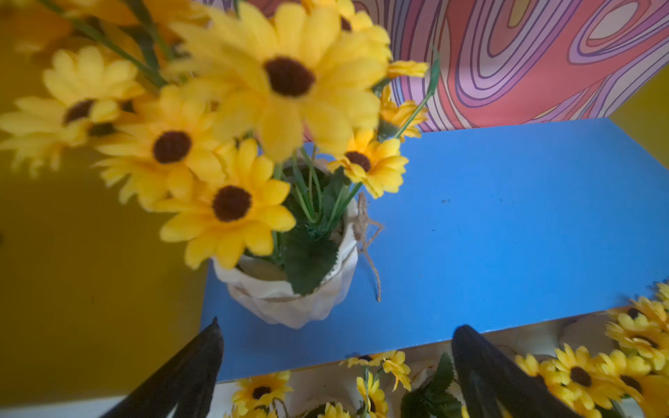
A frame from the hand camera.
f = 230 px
What vertical correction in the tool frame aligns the tool tip with the white ribbed ceramic sunflower pot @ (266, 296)? Measure in cm. Return JSON. Count up as positive. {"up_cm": 0.3}
State the distance between the gripper fingertips and the blue board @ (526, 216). Measure in cm. Return JSON. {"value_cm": 22.6}
The white ribbed ceramic sunflower pot, left or right of the fingertips, and how much? Measure in cm. Return JSON. Positive means left. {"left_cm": 3.3}
What's the along-axis gap between the gripper tips and the white ribbed ceramic sunflower pot? Measure in cm. Return JSON. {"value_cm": 1.7}
